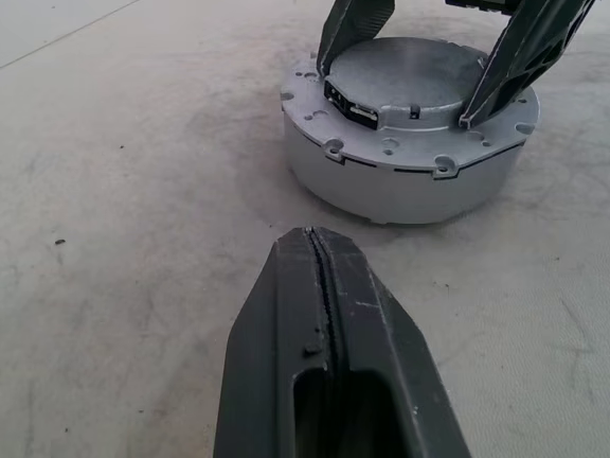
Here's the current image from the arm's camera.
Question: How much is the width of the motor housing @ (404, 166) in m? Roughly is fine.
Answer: Roughly 0.08m

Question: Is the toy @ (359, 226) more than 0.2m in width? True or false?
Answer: No toy in this image

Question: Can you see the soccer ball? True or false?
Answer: False

